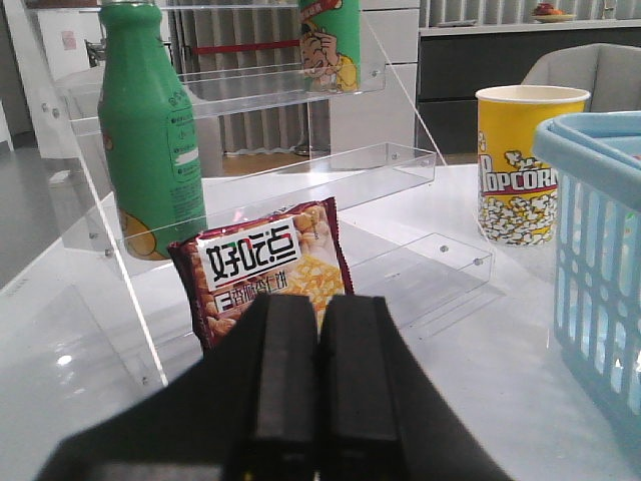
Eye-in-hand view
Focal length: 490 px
Input: Work out how far the yellow popcorn cup at 521,161 is from the camera's viewpoint. Report lengths in millimetres. Answer in a sentence.
Output: The yellow popcorn cup at 521,161 sits 547 mm from the camera.
Input: Can you tell how far the maroon-edged cracker packet at 270,270 is from the camera? Report lengths in millimetres. Answer in a sentence.
Output: From the lens, the maroon-edged cracker packet at 270,270 is about 368 mm away.
Input: So is the green bottle at 150,140 further from the camera than 600 mm, would you say? (yes/no)
Output: no
Input: What is the distance between the camera and the basket at 597,230? Report lengths in millimetres. Answer in a sentence.
Output: The photo places the basket at 597,230 at a depth of 317 mm.
